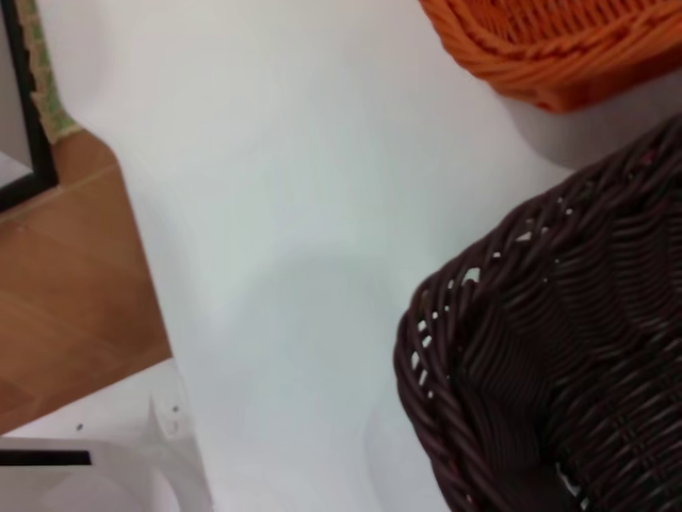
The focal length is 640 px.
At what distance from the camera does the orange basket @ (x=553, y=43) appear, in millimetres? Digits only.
222
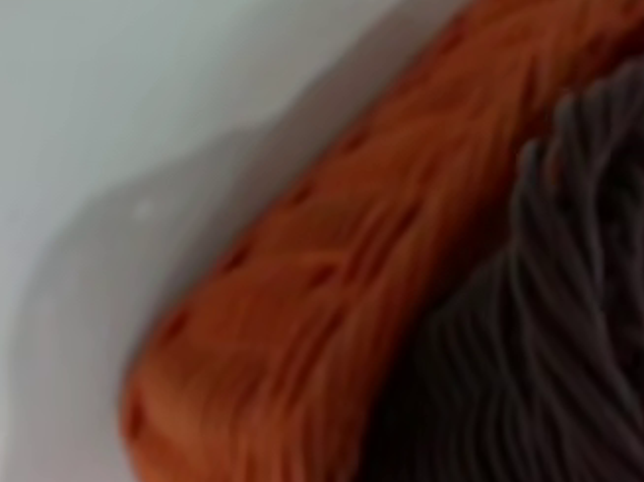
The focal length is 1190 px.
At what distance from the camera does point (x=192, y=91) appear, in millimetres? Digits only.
230
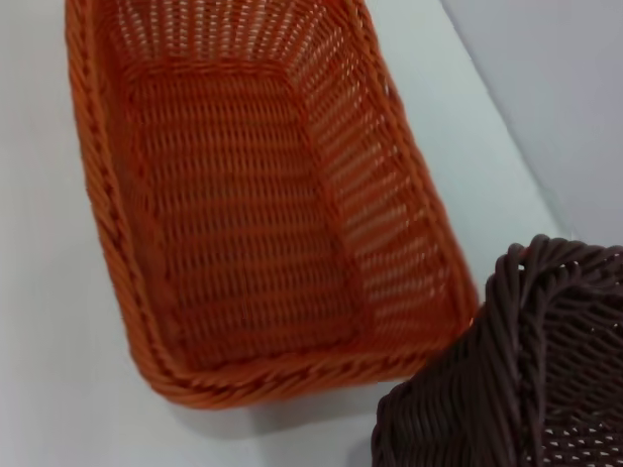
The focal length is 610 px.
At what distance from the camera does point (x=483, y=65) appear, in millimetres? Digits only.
602
